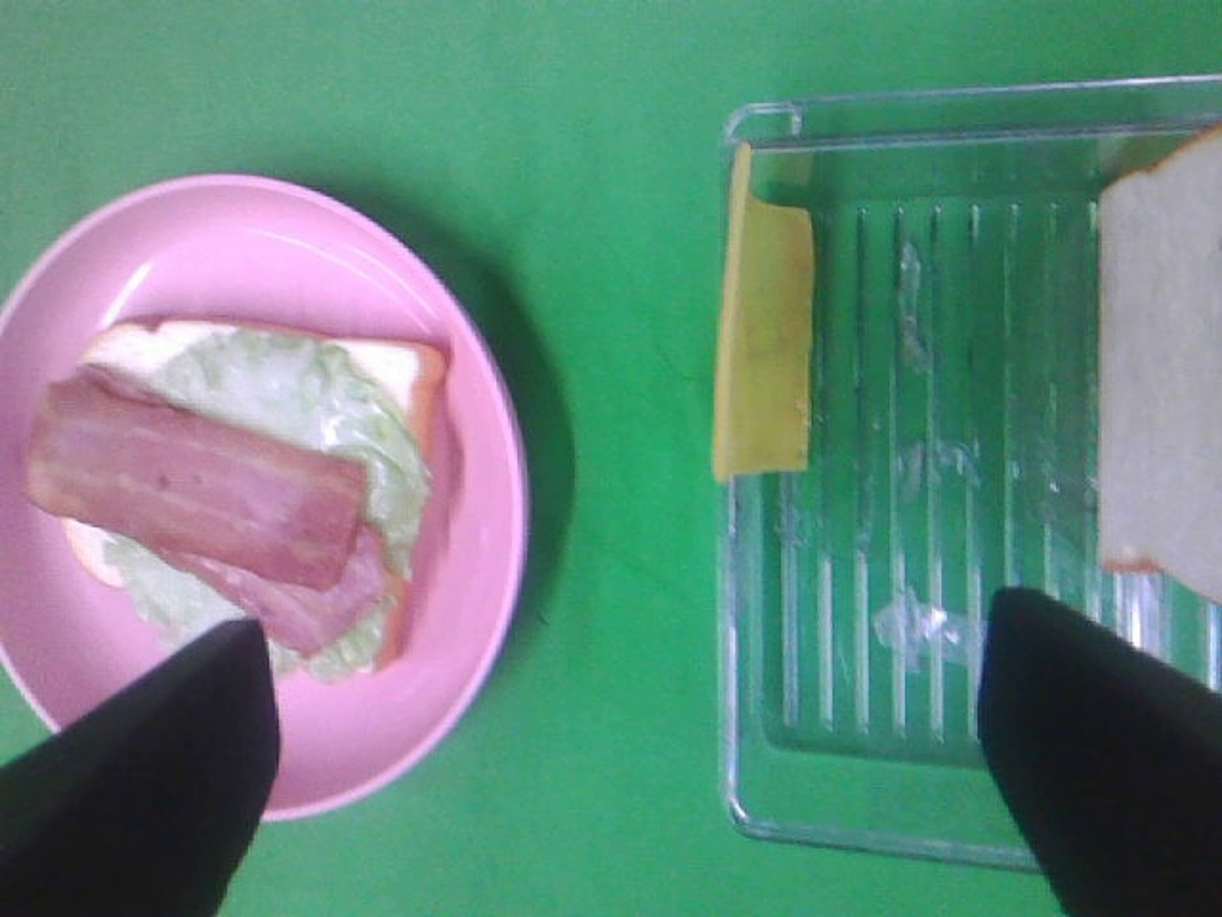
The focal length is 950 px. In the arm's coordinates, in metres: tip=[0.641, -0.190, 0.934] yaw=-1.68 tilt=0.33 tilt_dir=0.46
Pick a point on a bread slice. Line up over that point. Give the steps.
Bread slice: pixel (1159, 214)
Spot straight below the gripper: (704, 467)
Offset right in the image ≈ 0.114 m
Offset up in the image ≈ 0.074 m
Image right, in the arm's axes = (cos(yaw), sin(yaw)) = (cos(-1.68), sin(-1.68)) = (-0.109, -0.994)
Image up, in the arm's axes = (-sin(yaw), cos(yaw)) = (0.994, -0.109)
Move = offset right × image right + offset up × image up = 0.114 × (-0.109, -0.994) + 0.074 × (0.994, -0.109) = (0.061, -0.121) m
Goal = tip + move = (0.641, -0.190) + (0.061, -0.121) = (0.702, -0.311) m
Distance to move = √(0.061² + (-0.121)²) = 0.136 m
Already lined up (within 0.02 m)? 0.136 ≥ 0.02, so no
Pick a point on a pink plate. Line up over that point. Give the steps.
Pink plate: pixel (214, 247)
Spot straight below the gripper: (704, 467)
Offset right in the image ≈ -0.173 m
Offset up in the image ≈ 0.072 m
Image right, in the arm's axes = (cos(yaw), sin(yaw)) = (cos(-1.68), sin(-1.68)) = (-0.109, -0.994)
Image up, in the arm's axes = (-sin(yaw), cos(yaw)) = (0.994, -0.109)
Move = offset right × image right + offset up × image up = -0.173 × (-0.109, -0.994) + 0.072 × (0.994, -0.109) = (0.090, 0.164) m
Goal = tip + move = (0.641, -0.190) + (0.090, 0.164) = (0.731, -0.026) m
Distance to move = √(0.090² + 0.164²) = 0.187 m
Already lined up (within 0.02 m)? 0.187 ≥ 0.02, so no
